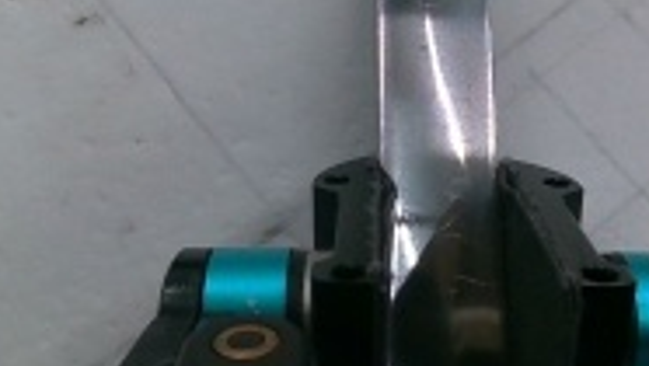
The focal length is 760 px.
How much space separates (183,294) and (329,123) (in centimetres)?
5.0

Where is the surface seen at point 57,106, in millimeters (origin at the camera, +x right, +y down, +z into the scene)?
(-42, -12, 122)

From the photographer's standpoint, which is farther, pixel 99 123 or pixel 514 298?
pixel 99 123

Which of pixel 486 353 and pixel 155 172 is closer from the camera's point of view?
pixel 486 353

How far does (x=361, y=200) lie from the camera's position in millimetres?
85

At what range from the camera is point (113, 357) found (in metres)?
0.110

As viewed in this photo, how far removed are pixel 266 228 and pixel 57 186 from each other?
33mm

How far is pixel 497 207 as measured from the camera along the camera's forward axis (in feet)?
0.305

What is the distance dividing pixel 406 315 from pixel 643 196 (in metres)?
0.051

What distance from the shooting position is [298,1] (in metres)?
0.127

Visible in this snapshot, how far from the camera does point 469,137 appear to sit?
0.325 ft

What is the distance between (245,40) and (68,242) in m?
0.042

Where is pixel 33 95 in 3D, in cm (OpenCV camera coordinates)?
(-4.6, -1.4, 12.3)

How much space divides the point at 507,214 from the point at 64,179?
68mm

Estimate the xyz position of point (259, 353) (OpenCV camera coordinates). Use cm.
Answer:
(-0.6, 1.5, 6.7)

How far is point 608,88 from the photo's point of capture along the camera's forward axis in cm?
12.1

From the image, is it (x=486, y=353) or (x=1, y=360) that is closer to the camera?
(x=486, y=353)

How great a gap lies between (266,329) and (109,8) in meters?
0.077

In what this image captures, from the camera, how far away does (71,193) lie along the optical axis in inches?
4.63

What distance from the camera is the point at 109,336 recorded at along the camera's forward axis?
0.111 metres

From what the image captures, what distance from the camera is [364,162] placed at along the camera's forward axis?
9.6cm
